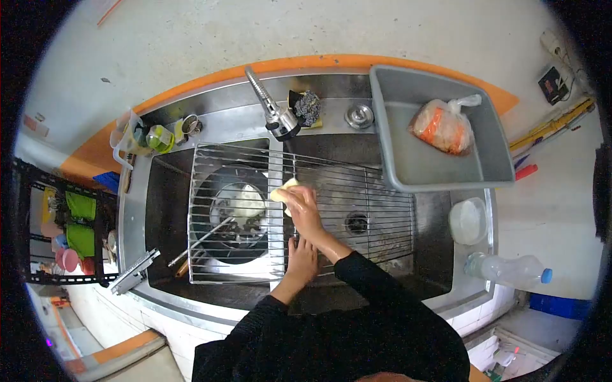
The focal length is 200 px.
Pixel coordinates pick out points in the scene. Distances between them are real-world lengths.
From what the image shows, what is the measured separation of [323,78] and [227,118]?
1.091ft

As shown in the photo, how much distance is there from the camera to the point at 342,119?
554 mm

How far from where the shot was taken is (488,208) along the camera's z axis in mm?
465

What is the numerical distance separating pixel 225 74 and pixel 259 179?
0.462 metres

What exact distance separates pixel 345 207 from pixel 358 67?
0.550 metres

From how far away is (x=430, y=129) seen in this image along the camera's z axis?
483 millimetres

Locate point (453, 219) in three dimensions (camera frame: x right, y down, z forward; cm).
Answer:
(43.0, 8.0, 46.5)

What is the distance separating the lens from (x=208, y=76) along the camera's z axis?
447 millimetres

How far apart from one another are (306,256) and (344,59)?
52.7cm

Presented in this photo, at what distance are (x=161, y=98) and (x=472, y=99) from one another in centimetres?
104.3

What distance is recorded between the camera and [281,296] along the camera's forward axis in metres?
0.386

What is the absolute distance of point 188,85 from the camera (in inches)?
17.87

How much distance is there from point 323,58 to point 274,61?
0.439 feet

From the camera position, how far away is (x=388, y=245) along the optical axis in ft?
2.521

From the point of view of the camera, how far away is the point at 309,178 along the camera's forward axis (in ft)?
2.722

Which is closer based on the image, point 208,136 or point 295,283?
point 295,283

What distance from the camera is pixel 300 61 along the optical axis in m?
0.447

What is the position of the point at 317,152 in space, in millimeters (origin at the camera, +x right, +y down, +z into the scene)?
(32, -162, 790)

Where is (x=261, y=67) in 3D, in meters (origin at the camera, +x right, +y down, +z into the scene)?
(-0.134, -0.346, 0.451)
